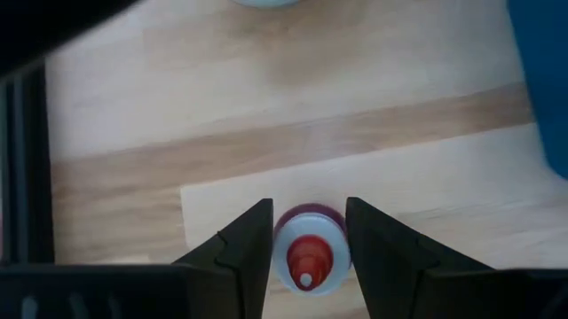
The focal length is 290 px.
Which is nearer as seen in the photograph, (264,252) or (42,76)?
(264,252)

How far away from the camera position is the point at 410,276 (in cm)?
6.0

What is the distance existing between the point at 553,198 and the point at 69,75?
356mm

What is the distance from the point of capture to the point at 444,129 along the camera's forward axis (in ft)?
0.622

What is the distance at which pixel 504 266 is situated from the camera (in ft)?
0.579

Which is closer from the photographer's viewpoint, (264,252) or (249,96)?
(264,252)

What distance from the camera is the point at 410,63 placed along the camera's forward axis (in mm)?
197

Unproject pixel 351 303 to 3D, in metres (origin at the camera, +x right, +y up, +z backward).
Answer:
(0.042, -0.092, -0.185)

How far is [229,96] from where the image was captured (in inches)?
8.29

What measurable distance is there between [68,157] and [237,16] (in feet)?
0.556

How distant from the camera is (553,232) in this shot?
0.175 m

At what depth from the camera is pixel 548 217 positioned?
176mm

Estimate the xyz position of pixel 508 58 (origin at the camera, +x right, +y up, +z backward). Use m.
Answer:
(0.148, 0.069, -0.189)

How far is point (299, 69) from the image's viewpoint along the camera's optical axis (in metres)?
0.206

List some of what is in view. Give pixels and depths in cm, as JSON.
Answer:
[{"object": "red-tipped bottle", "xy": [309, 260], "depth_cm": 9.8}]

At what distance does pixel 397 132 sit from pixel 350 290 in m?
0.109

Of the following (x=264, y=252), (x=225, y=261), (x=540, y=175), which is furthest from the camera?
(x=540, y=175)

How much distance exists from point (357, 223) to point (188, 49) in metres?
0.192
